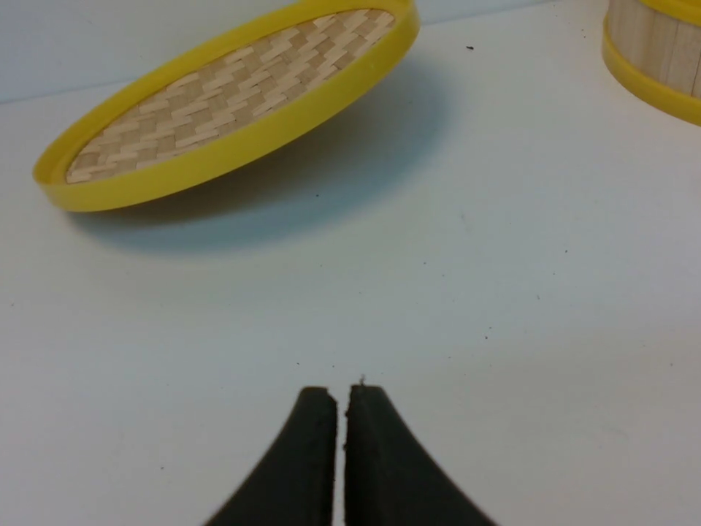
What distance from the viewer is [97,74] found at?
1.848 feet

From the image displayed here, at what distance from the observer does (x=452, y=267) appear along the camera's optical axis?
13.38 inches

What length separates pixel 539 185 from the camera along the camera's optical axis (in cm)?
38.1

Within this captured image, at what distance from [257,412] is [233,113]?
0.647 feet

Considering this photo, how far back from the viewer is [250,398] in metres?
0.29

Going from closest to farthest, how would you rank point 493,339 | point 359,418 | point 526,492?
point 359,418 < point 526,492 < point 493,339

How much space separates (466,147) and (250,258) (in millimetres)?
156

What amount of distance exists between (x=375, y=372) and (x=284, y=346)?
47mm

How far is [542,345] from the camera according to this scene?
29.7 cm

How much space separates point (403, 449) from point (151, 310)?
0.897 feet

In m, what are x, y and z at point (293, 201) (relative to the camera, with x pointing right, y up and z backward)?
(-0.034, 0.037, -0.395)

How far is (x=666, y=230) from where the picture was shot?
34.4 cm

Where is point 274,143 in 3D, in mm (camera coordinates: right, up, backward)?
(-38, 59, -326)

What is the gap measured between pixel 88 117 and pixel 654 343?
0.39 metres

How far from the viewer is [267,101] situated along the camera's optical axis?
1.287 feet

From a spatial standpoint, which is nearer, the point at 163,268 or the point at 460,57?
the point at 163,268

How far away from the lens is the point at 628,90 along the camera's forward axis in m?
0.44

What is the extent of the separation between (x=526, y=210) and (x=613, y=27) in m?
0.17

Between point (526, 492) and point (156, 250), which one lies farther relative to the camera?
point (156, 250)

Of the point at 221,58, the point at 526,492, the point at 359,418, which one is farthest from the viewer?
the point at 221,58

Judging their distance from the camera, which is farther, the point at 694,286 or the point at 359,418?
the point at 694,286

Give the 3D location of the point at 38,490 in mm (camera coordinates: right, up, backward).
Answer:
(-130, -95, -270)

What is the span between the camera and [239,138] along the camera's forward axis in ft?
1.05
